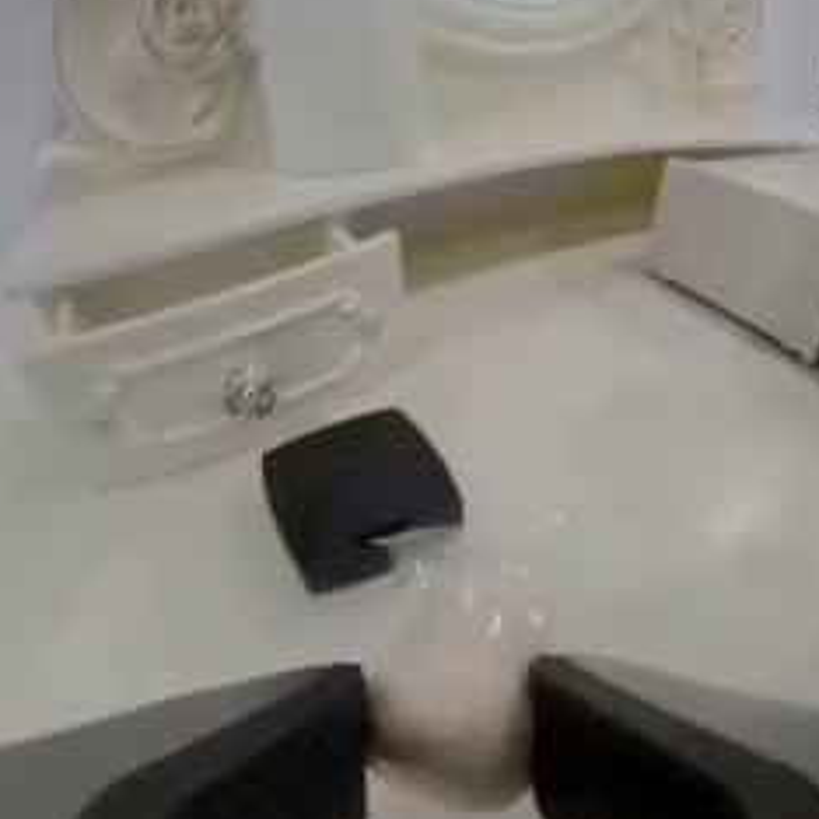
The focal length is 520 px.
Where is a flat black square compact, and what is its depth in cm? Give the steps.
Pixel: (358, 495)
Opposite edges: (281, 533), (441, 462)
Size in pixels = √((441 - 281)² + (533 - 462)²) = 175 px
Physical size ≈ 6.4 cm
Distance = focal length × physical size / size in pixels = 520 × 6.4 / 175 = 19.0 cm
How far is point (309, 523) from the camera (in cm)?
18.0
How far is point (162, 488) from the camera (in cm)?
22.5
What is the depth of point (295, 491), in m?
0.191
